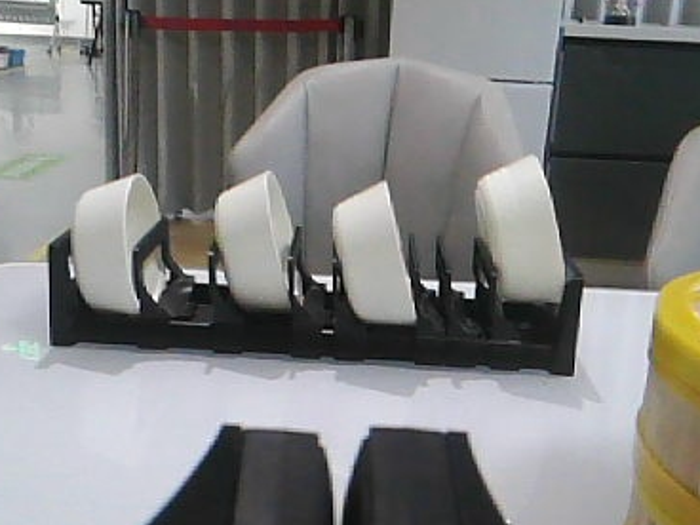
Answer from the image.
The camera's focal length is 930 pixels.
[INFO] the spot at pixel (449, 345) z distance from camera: 27.9 inches
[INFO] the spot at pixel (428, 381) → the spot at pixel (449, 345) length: 1.4 inches
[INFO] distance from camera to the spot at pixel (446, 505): 3.9 inches
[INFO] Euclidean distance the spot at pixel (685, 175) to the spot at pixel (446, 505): 41.6 inches
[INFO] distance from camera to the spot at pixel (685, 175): 42.5 inches
